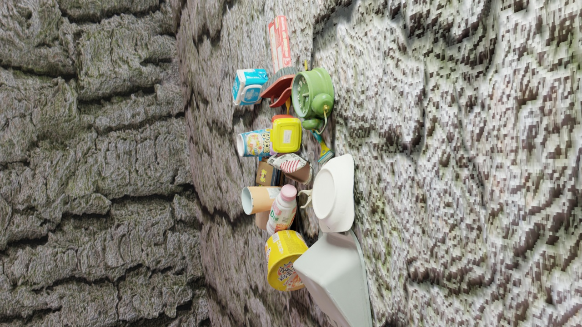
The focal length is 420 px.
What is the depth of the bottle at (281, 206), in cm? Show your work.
Edge pixels: (285, 184), (272, 235)
Actual size ≈ 14.0 cm
Apparent size = sqrt((285 - 272)^2 + (235 - 184)^2) = 53 px
Distance = focal length * actual size / apparent size = 420 * 14.0 / 53 = 110.9 cm
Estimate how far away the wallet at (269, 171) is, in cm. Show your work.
Edge pixels: (267, 156), (267, 186)
Actual size ≈ 8.9 cm
Apparent size = 186 - 156 = 30 px
Distance = focal length * actual size / apparent size = 420 * 8.9 / 30 = 124.6 cm
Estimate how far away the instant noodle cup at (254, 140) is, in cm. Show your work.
Edge pixels: (236, 142), (269, 142)
Actual size ≈ 10.1 cm
Apparent size = 269 - 236 = 33 px
Distance = focal length * actual size / apparent size = 420 * 10.1 / 33 = 128.5 cm
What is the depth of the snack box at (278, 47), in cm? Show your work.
Edge pixels: (276, 16), (282, 68)
Actual size ≈ 13.9 cm
Apparent size = sqrt((282 - 276)^2 + (68 - 16)^2) = 52 px
Distance = focal length * actual size / apparent size = 420 * 13.9 / 52 = 112.3 cm
